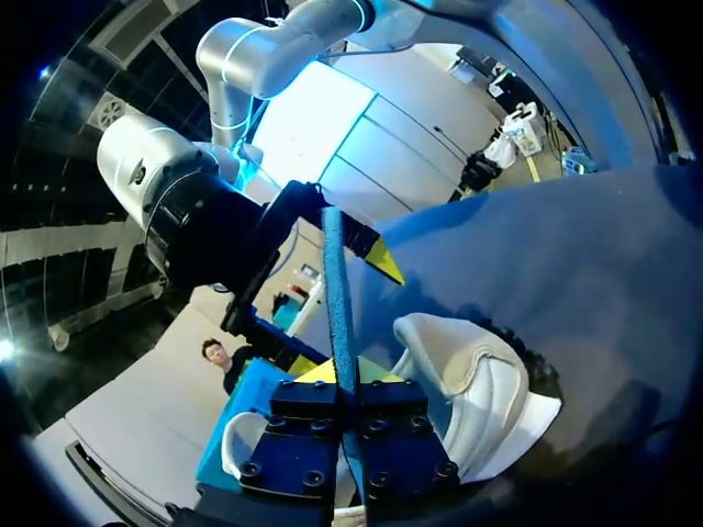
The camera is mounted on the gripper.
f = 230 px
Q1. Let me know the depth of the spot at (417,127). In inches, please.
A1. 76.2 inches

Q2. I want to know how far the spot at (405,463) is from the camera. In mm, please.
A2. 46 millimeters

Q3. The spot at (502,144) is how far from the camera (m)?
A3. 1.536 meters

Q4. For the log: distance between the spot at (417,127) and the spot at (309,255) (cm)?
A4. 168.0 centimeters

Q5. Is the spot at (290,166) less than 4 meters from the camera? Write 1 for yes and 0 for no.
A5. 1

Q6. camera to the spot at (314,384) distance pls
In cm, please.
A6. 8.2 centimeters

